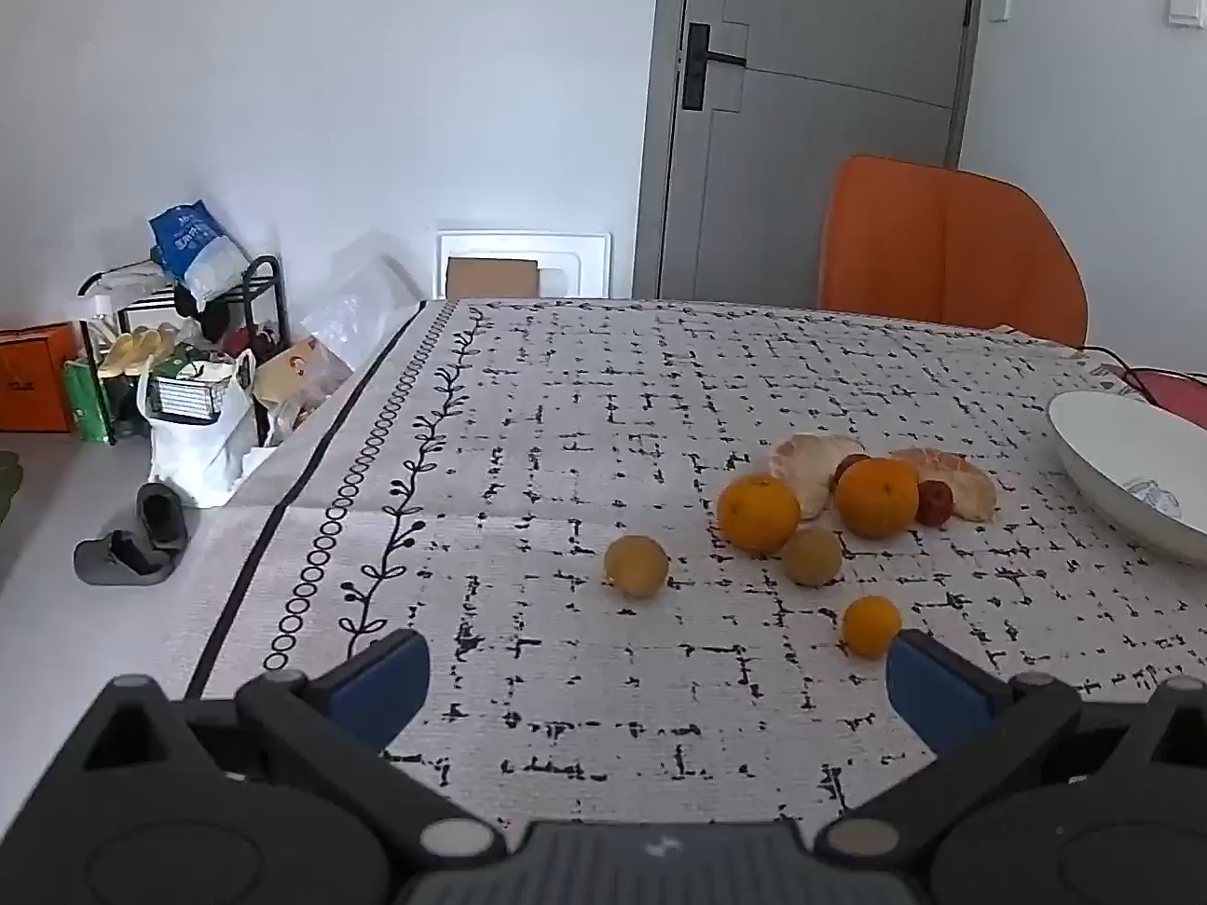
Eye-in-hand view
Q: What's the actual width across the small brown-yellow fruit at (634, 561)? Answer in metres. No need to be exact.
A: I'd estimate 0.03 metres.
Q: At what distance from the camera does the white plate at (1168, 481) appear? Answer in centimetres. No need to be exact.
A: 42 centimetres.
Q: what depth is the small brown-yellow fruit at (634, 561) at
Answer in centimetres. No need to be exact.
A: Around 29 centimetres.
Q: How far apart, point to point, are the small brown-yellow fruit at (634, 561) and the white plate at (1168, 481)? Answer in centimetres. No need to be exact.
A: Around 41 centimetres, point to point.
